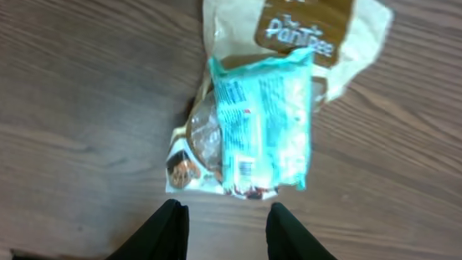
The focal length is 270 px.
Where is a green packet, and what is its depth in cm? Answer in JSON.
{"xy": [264, 89], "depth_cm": 20.1}
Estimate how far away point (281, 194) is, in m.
0.323
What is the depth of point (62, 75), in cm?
24.6
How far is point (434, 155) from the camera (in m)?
0.305
